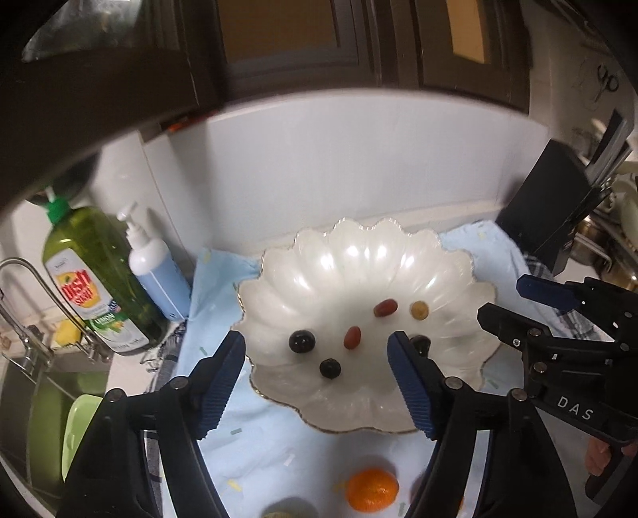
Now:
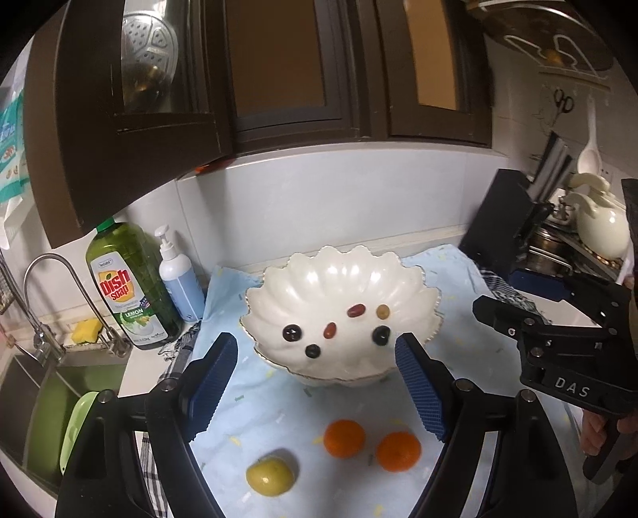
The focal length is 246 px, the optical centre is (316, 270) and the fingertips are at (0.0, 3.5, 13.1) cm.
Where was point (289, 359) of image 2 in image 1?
[297, 383]
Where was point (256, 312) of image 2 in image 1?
[253, 314]
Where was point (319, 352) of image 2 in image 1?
[339, 370]
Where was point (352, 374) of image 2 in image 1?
[383, 401]
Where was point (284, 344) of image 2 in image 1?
[291, 358]
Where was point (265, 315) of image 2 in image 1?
[266, 316]
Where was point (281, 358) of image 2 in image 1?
[288, 381]
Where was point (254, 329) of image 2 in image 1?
[250, 340]
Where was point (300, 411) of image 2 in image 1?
[314, 451]
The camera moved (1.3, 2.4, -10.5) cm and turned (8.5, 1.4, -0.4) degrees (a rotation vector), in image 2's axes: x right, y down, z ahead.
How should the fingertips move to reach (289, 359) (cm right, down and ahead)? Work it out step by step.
Match in image 1: (297, 383)
Lens distortion: small
With the camera's turn undone = (297, 383) rotated by (-8.5, -1.4, 0.4) degrees = (288, 431)
Disparity in y = 431 - 359 = 72 px
Pixels from centre = 431 - 270 = 161 px
Depth = (focal length * move down - pixels from centre * move ahead) / disparity = (246 * 2.4 - 161 * (-10.5)) / 72 = (590.4 - (-1690.5)) / 72 = 2280.9 / 72 = 31.7 cm
Right of the camera ~ -3.7 cm
Down from the camera ~ 12.1 cm
Offset = (right, down, depth) - fingertips = (-3.7, 12.1, 31.7) - (0.0, 3.5, 13.1) = (-3.7, 8.6, 18.6) cm
Between the fingers? no
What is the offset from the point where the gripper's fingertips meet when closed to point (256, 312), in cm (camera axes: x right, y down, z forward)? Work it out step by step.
Match in image 1: (253, 314)
Lens distortion: small
With the camera's turn undone = (253, 314) rotated by (-8.5, -1.4, 0.4) degrees = (244, 353)
Disparity in y = 353 - 312 = 41 px
Pixels from centre = 353 - 270 = 83 px
Depth = (focal length * move down - pixels from centre * move ahead) / disparity = (246 * 2.4 - 83 * (-10.5)) / 41 = (590.4 - (-871.5)) / 41 = 1461.9 / 41 = 35.7 cm
Right of the camera ~ -8.9 cm
Down from the camera ~ 6.2 cm
Offset = (right, down, depth) - fingertips = (-8.9, 6.2, 35.7) - (0.0, 3.5, 13.1) = (-8.9, 2.7, 22.6) cm
Between the fingers? no
